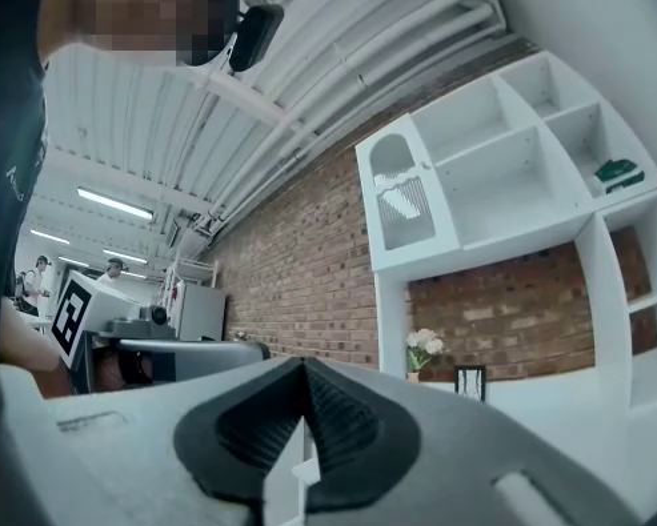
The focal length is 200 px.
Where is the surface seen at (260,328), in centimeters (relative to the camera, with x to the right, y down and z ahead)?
(-63.7, 62.8, 180.9)

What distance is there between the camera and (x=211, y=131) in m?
1.779

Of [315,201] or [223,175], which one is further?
[223,175]

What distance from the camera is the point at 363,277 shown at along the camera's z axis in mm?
1190

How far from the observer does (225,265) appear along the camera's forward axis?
9.299 ft

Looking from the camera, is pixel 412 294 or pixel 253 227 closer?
pixel 412 294

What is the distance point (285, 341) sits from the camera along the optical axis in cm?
151.9

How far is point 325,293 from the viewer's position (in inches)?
53.57

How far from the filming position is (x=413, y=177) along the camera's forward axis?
72.2cm

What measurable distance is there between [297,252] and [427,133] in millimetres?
1244

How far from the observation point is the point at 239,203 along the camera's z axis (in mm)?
2376

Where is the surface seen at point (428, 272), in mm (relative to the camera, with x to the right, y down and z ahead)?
(406, 39, 791)

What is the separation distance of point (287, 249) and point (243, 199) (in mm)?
1086

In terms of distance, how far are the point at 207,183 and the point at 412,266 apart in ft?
9.829

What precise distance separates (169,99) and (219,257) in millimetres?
2469

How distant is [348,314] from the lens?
1.196 metres

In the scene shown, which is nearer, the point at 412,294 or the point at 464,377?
the point at 464,377

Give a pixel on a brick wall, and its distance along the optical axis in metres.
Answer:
(292,249), 1.742 metres
